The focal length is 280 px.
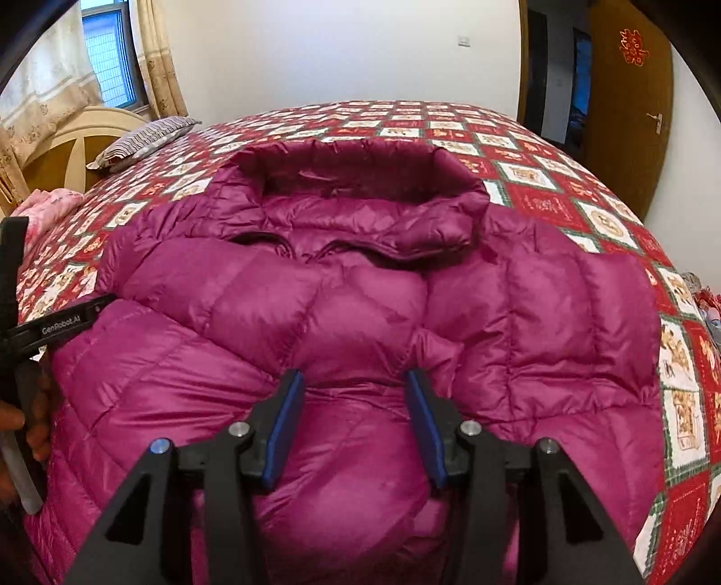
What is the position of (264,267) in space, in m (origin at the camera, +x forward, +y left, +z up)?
(0.152, 0.050, 0.024)

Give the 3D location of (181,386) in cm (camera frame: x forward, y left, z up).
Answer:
(11.7, 8.5, -3.9)

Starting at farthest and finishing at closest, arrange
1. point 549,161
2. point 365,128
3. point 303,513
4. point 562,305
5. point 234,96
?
point 234,96 > point 365,128 > point 549,161 > point 562,305 > point 303,513

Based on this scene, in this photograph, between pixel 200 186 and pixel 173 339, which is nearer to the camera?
pixel 173 339

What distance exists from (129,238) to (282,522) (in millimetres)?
267

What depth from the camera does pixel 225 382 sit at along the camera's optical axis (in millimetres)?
121

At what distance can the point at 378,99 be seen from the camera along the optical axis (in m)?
1.499

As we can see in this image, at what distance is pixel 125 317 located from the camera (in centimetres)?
14.1

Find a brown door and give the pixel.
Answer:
[631, 135]

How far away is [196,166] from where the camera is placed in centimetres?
46.3

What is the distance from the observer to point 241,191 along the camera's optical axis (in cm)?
21.6

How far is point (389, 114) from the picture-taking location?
599 mm

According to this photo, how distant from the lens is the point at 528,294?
12.3 centimetres

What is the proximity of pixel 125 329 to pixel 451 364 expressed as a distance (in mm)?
193

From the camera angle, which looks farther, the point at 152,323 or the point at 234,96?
the point at 234,96

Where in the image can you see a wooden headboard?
(77, 149)

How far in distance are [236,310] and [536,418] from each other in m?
0.153

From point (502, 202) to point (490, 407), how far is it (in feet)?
0.737

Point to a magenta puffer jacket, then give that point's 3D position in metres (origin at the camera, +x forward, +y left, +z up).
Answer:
(361, 293), at (0.135, -0.005, 0.007)

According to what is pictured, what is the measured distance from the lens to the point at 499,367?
109 mm
